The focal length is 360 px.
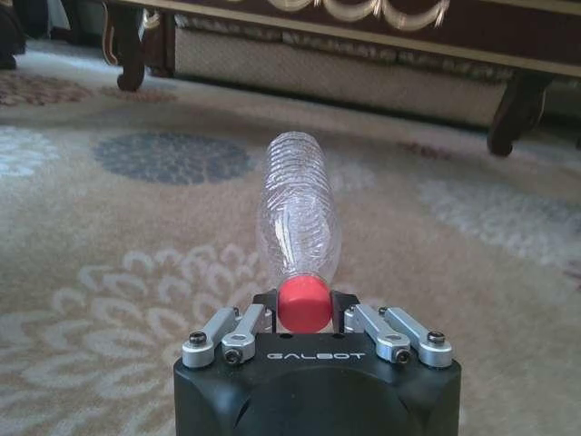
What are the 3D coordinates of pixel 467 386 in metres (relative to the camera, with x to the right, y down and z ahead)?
(0.189, 0.173, 0.365)

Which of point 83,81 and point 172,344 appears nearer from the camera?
point 172,344

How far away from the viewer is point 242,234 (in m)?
0.571

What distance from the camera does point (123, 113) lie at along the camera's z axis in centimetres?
113.1

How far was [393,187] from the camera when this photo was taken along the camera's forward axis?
34.43 inches

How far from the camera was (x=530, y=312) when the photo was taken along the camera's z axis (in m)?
0.497

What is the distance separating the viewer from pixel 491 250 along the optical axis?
0.650 m

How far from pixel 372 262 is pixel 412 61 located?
1444 mm

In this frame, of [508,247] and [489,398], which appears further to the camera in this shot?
[508,247]

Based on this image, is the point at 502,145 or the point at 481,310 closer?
the point at 481,310

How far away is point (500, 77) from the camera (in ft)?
5.339

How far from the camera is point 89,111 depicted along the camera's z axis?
1.082 m

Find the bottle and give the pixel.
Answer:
(295, 219)

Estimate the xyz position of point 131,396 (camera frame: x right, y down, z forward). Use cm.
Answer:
(-13.3, 15.1, 30.3)

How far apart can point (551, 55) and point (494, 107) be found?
47.45 inches

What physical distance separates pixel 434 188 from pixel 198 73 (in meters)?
1.407

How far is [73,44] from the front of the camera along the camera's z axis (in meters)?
2.496

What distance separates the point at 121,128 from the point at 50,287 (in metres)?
0.688
